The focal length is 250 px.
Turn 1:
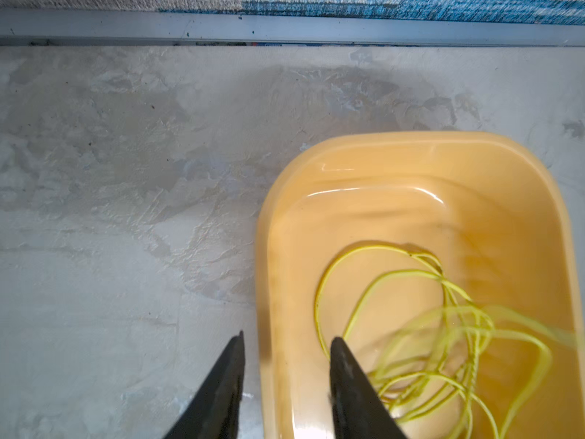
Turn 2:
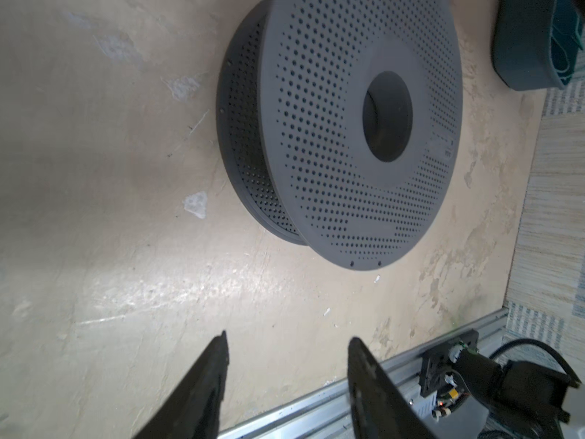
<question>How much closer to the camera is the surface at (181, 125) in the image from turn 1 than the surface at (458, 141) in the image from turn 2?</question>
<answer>0.053 metres</answer>
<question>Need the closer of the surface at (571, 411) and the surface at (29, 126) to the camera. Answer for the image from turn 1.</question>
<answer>The surface at (571, 411)</answer>
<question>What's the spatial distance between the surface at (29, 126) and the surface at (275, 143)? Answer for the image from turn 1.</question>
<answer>0.161 metres</answer>
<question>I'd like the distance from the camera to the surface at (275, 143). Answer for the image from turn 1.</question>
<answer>0.178 metres</answer>
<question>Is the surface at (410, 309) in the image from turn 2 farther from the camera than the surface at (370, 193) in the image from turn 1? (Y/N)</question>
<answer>Y</answer>
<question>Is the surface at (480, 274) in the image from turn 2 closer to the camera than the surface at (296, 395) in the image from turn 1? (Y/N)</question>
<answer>N</answer>
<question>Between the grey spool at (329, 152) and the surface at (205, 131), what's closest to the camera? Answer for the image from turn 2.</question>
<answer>The grey spool at (329, 152)</answer>
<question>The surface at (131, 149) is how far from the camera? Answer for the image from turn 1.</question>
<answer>0.164 metres</answer>
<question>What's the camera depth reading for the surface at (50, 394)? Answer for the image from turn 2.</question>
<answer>0.140 metres</answer>
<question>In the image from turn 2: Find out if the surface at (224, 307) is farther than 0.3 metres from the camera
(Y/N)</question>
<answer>N</answer>
